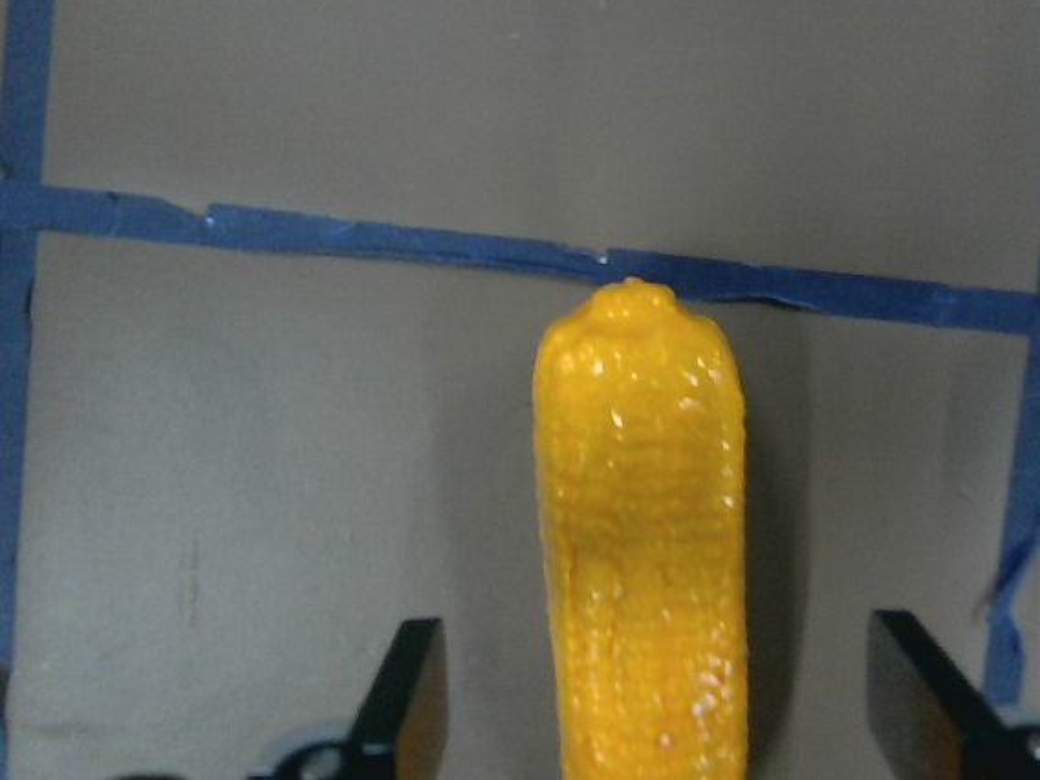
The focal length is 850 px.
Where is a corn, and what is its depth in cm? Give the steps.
Location: (636, 390)
Endpoints: (543, 531), (742, 528)
Apparent size = sqrt((742 - 543)^2 + (531 - 528)^2) = 199 px
Real size: about 3.8 cm
Depth = focal length * real size / apparent size = 850 * 3.8 / 199 = 16.2 cm
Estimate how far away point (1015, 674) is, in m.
0.201
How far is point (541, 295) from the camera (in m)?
0.189
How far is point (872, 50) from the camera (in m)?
0.188
